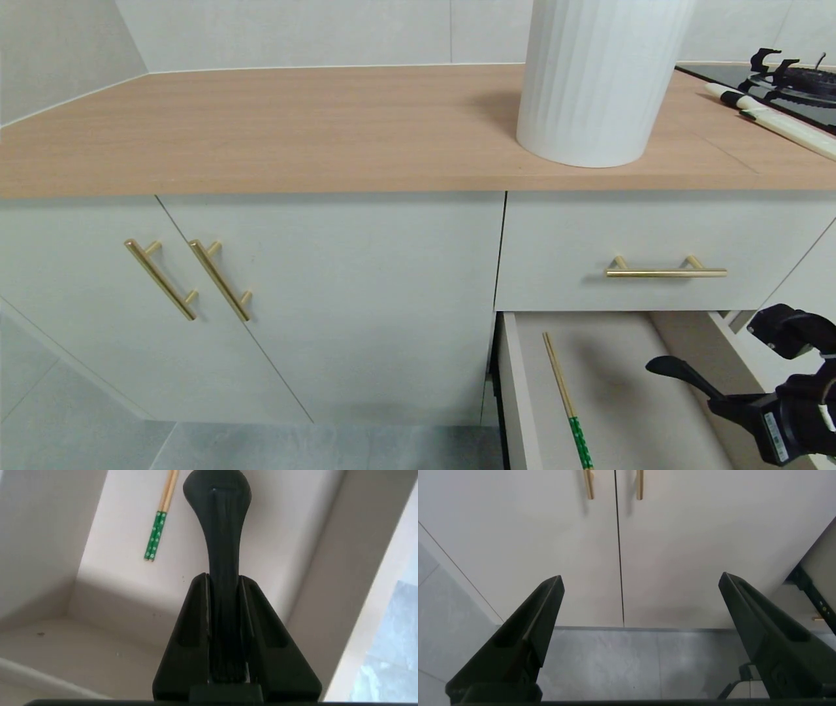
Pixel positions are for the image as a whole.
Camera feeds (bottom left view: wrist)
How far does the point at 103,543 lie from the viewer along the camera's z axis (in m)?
0.32

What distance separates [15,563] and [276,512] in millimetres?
338

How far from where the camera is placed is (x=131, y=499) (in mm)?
317

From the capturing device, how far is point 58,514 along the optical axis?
0.26m

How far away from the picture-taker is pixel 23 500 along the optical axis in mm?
207

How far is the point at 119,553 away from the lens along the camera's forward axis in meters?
0.33

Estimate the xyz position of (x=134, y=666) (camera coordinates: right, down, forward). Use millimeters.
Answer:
(-93, 101, 272)

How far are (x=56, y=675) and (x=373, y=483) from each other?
38.6 centimetres

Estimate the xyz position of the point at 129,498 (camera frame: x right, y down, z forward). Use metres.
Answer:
(-0.115, -0.133, 0.317)

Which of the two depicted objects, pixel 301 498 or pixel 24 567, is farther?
pixel 301 498

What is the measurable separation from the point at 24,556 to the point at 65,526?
0.06 m

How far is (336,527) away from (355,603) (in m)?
0.13

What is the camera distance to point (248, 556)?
333mm

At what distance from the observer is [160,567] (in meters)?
0.33

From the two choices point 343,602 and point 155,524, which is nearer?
point 343,602

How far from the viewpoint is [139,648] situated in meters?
0.32
